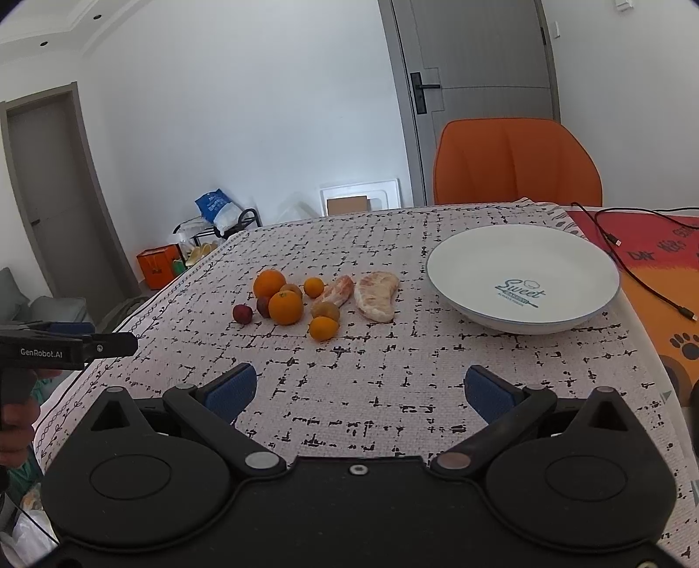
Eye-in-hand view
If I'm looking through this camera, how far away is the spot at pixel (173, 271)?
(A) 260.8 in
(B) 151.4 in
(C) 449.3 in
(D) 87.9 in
(D) 87.9 in
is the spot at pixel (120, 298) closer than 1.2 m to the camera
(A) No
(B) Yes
(A) No
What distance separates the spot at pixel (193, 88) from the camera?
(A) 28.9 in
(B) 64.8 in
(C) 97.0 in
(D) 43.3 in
(B) 64.8 in
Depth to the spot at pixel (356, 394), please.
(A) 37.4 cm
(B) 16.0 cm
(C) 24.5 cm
(C) 24.5 cm
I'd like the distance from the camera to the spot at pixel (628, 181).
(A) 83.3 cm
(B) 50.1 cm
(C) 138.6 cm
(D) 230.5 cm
(A) 83.3 cm
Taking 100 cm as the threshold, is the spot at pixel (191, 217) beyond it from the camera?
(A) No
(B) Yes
(B) Yes
